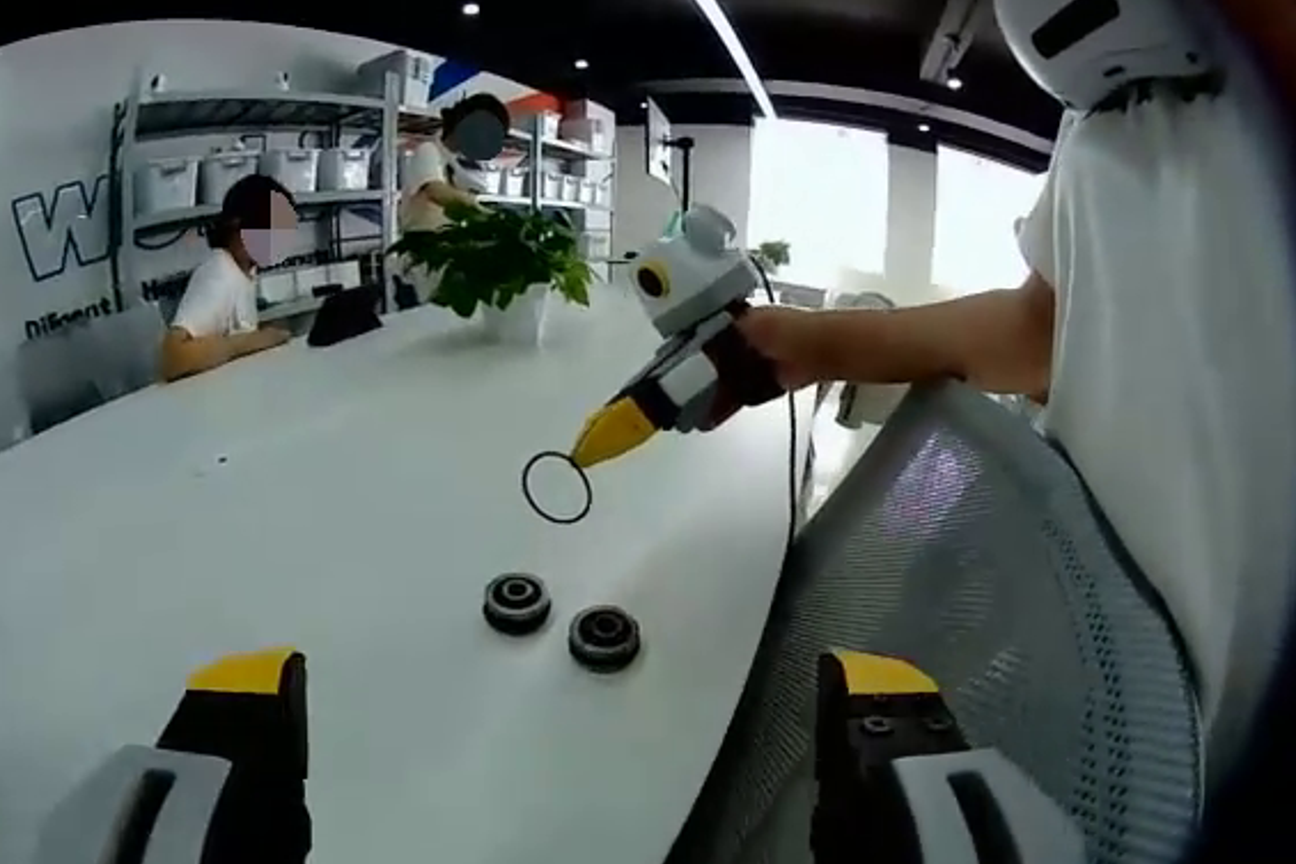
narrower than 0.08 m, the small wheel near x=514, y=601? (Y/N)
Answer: Y
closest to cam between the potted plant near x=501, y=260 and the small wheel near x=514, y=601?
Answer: the small wheel
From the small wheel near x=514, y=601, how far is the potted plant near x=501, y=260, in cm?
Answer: ~75.6 cm
